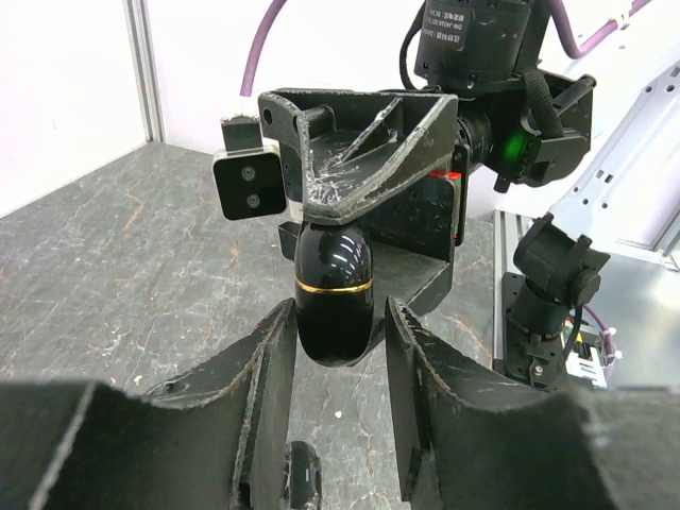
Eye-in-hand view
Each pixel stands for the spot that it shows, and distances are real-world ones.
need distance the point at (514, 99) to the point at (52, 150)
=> 73.3 centimeters
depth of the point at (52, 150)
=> 68.2 centimeters
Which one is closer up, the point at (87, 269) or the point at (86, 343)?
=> the point at (86, 343)
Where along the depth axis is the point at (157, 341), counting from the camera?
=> 45.3 centimeters
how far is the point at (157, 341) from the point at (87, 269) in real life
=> 16.6 centimeters
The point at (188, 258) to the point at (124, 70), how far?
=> 46.2 centimeters
